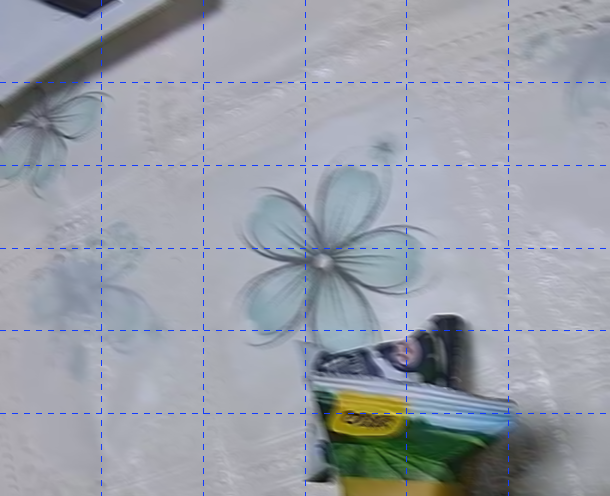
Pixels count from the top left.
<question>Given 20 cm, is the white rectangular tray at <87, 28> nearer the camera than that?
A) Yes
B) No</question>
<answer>B)</answer>
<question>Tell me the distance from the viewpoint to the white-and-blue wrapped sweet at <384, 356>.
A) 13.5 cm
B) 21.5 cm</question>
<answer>B)</answer>
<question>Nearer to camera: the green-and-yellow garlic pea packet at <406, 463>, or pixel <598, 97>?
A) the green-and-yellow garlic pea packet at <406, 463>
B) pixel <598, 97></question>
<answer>A)</answer>
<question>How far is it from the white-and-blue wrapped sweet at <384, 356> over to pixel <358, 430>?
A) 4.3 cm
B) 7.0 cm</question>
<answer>B)</answer>
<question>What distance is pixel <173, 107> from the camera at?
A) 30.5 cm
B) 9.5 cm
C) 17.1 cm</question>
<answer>A)</answer>
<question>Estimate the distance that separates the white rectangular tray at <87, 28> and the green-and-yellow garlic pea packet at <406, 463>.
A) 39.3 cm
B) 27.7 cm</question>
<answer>B)</answer>
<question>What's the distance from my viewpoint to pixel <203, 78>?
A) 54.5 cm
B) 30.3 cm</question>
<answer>B)</answer>
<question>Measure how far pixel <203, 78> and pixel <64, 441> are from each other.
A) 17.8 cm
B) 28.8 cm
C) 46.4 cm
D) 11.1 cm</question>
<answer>A)</answer>
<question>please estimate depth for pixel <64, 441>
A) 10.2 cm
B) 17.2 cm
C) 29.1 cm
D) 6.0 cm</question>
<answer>C)</answer>
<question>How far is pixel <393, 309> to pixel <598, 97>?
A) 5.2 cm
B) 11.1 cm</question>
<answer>B)</answer>
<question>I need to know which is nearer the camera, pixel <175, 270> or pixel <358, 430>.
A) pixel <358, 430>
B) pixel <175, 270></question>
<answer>A)</answer>
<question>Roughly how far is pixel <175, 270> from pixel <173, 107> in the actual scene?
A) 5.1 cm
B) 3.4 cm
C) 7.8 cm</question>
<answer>C)</answer>
